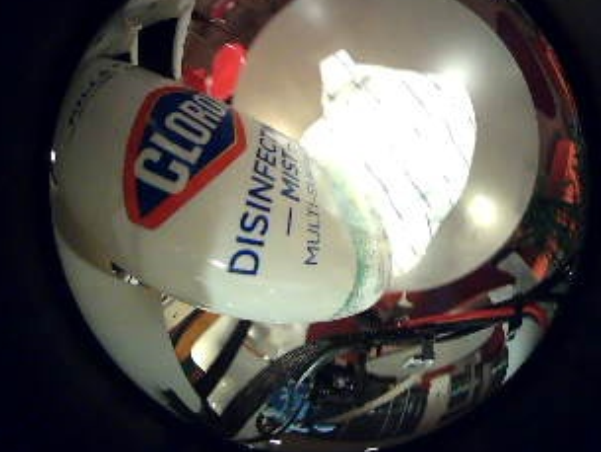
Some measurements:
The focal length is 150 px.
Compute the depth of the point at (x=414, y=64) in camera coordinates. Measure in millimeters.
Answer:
About 112 mm.
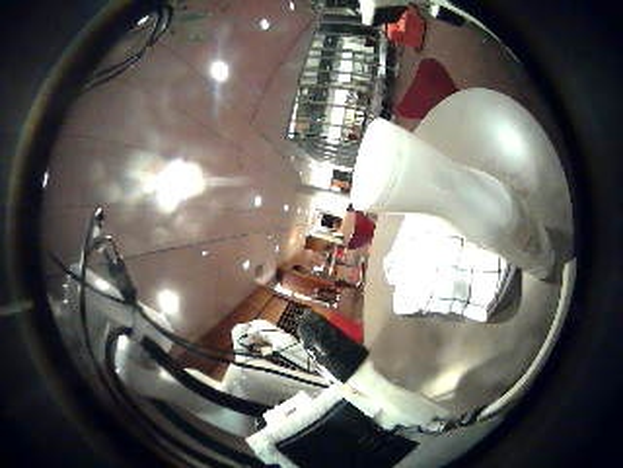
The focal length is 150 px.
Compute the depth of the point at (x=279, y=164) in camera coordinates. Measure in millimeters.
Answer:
About 4060 mm.
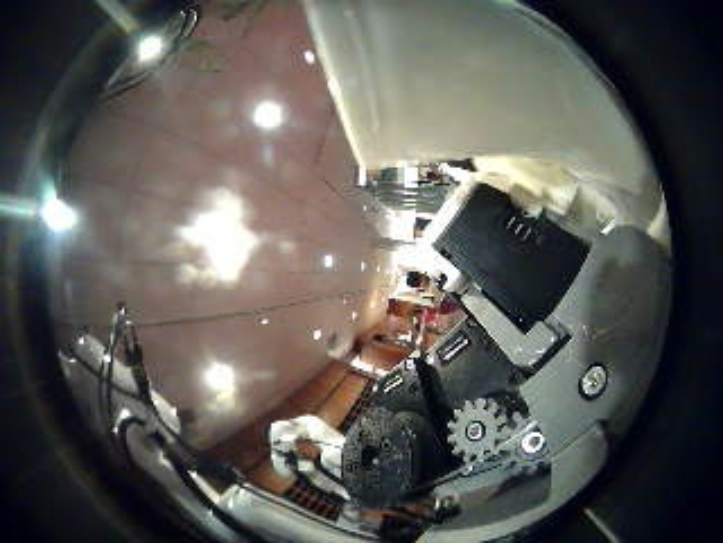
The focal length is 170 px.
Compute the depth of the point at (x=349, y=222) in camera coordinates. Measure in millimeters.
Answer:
About 4255 mm.
